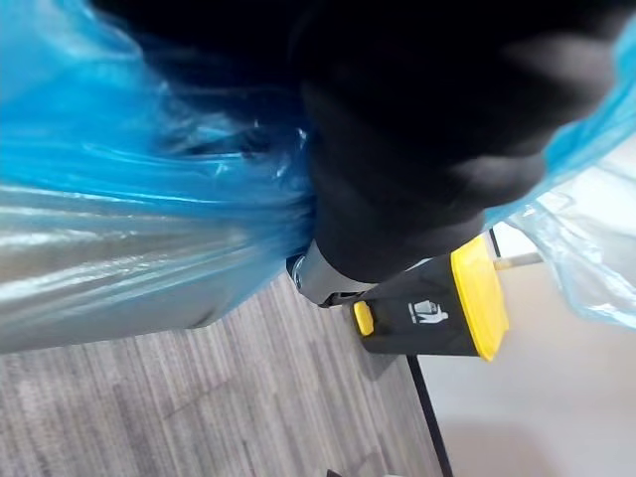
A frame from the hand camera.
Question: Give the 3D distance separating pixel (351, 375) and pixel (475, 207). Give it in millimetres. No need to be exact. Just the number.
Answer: 1081

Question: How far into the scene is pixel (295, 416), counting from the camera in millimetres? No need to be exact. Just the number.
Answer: 833

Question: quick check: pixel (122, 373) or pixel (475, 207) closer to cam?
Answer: pixel (475, 207)

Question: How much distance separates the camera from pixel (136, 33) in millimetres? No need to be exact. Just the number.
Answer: 66

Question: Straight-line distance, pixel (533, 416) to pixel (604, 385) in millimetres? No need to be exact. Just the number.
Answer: 284

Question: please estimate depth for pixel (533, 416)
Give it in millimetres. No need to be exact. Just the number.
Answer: 1171

